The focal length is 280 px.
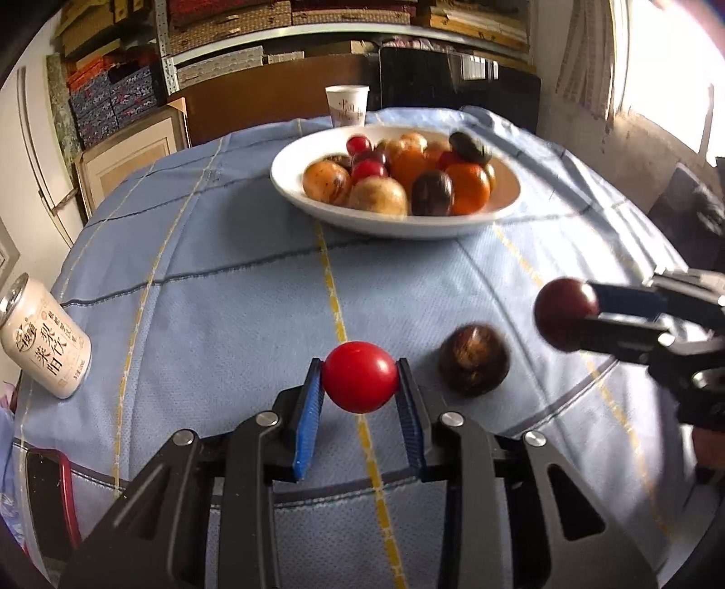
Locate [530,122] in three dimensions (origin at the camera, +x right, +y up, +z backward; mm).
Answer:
(977, 1002, -1117)

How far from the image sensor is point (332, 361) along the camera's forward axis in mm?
110

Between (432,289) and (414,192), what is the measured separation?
80 millimetres

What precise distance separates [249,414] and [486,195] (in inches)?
9.14

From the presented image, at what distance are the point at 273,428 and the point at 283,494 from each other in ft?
0.202

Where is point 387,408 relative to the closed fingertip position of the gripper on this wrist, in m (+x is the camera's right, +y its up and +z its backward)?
(0.015, -0.021, -0.003)

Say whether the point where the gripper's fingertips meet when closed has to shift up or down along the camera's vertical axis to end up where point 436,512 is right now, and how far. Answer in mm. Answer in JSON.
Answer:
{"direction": "down", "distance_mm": 63}

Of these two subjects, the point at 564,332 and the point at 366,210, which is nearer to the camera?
the point at 564,332

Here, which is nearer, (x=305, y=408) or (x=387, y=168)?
(x=305, y=408)

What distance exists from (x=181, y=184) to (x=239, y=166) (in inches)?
3.72

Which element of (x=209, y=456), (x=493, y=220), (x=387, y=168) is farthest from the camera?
(x=387, y=168)

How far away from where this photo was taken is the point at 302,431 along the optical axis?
75 millimetres

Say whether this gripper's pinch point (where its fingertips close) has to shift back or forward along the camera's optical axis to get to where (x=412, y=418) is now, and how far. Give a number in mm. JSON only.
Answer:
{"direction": "back", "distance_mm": 49}

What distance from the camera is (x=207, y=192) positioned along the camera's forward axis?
0.962ft

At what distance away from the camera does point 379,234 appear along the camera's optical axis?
0.712 feet

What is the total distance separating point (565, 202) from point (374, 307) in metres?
0.315

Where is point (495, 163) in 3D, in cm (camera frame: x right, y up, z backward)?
(15.9, 15.8, -26.9)

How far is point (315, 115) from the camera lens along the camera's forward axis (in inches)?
40.49

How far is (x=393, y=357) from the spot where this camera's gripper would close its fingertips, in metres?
0.029

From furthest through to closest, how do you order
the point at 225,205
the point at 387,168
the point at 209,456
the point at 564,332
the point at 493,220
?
1. the point at 225,205
2. the point at 387,168
3. the point at 493,220
4. the point at 564,332
5. the point at 209,456

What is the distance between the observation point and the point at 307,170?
0.698 ft

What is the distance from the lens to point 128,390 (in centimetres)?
13.2

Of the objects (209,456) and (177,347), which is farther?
(177,347)

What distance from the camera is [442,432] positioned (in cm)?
7.4

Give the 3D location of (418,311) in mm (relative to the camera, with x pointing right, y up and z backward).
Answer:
(37, -8, -171)

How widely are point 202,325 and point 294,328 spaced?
67 millimetres

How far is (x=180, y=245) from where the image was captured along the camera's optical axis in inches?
8.83
